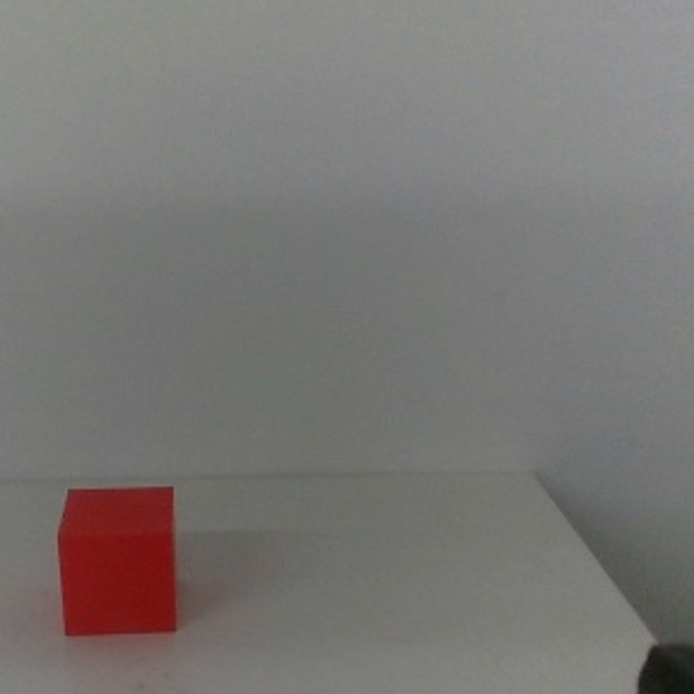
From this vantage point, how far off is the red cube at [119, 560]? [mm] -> 484 millimeters.
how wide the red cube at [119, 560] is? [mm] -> 51 millimeters.
